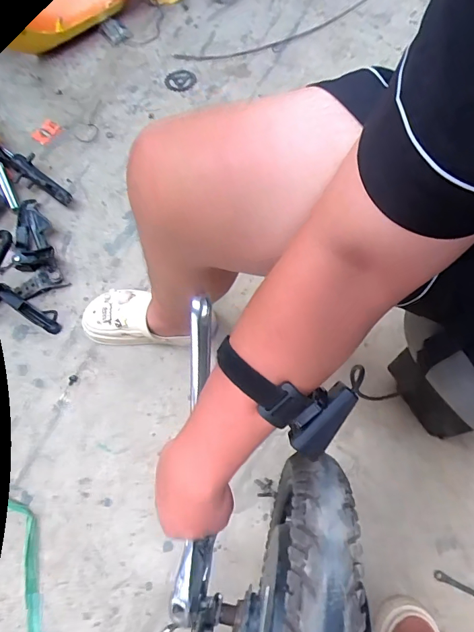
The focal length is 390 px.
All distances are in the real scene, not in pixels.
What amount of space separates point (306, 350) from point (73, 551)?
64.7 centimetres

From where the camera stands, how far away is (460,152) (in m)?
0.185

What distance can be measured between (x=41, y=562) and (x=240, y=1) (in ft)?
5.031

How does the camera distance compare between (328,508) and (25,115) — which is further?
(25,115)

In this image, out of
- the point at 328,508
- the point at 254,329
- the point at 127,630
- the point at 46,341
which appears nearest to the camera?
the point at 254,329

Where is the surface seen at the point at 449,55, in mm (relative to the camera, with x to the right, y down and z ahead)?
(96, -117, 177)

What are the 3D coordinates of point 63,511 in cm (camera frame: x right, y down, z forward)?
(-31.5, 35.4, 71.2)

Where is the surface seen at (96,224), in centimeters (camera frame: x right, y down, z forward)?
(-33.2, -21.6, 92.8)

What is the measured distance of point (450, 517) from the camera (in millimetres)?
700

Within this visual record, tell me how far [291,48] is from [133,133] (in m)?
0.542

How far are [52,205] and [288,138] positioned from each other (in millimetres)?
802

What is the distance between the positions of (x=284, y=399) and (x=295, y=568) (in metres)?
0.147

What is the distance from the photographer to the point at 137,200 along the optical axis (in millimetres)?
379

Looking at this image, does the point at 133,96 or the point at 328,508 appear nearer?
the point at 328,508

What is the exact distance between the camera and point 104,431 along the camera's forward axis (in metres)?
0.760

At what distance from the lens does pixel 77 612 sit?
657 mm

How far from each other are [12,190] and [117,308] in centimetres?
46.2

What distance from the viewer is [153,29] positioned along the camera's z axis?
1.136m

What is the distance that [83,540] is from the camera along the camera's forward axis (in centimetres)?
69.5

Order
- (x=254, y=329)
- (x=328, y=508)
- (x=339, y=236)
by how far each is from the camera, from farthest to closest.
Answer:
(x=328, y=508) → (x=254, y=329) → (x=339, y=236)

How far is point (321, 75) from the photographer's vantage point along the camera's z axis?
1.065 m

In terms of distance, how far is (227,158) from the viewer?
324 millimetres
